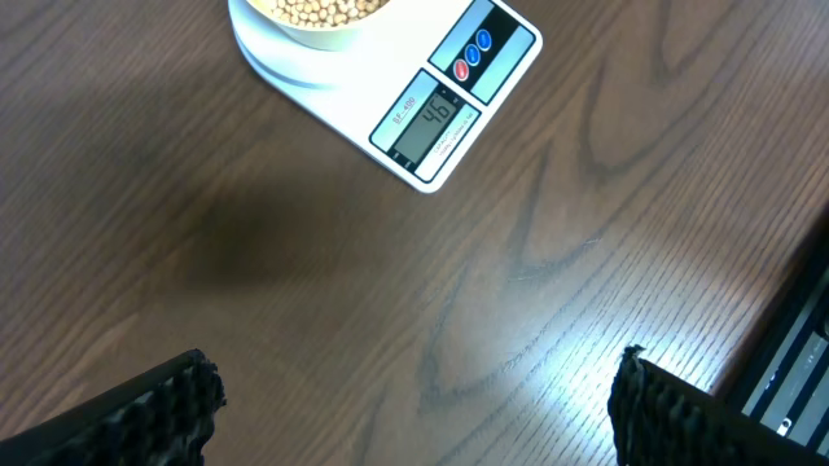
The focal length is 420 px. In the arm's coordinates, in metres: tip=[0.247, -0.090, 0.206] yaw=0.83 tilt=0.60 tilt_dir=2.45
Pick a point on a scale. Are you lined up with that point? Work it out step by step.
Scale: pixel (452, 89)
Going straight down, the gripper lands at: (425, 320)
Offset right in the image ≈ 0.019 m
Offset up in the image ≈ 0.168 m
Image right, in the arm's axes = (cos(yaw), sin(yaw)) = (cos(0.83), sin(0.83)) = (0.675, 0.738)
Image up, in the arm's axes = (-sin(yaw), cos(yaw)) = (-0.738, 0.675)
Move = offset right * image right + offset up * image up = 0.019 * (0.675, 0.738) + 0.168 * (-0.738, 0.675) = (-0.111, 0.127) m
New position = tip + move = (0.247, -0.090) + (-0.111, 0.127) = (0.136, 0.037) m
Length of the move = sqrt((-0.111)^2 + 0.127^2) = 0.169 m
Lined up (within 0.02 m)? 0.169 >= 0.02, so no
